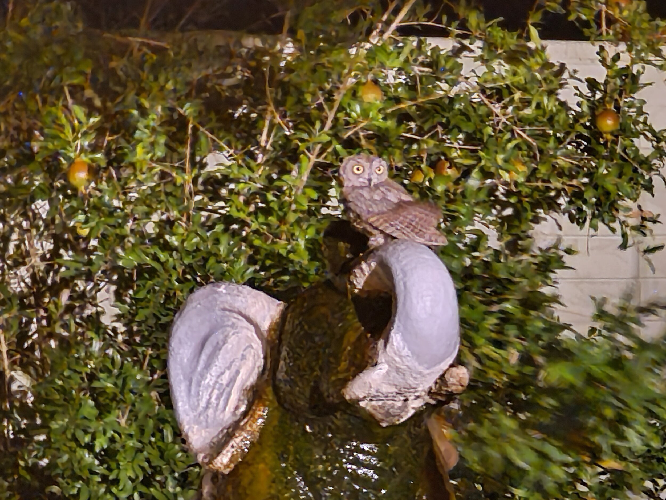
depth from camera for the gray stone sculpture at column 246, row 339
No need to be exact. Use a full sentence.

From where the picture was taken, the gray stone sculpture at column 246, row 339 is about 48in away.

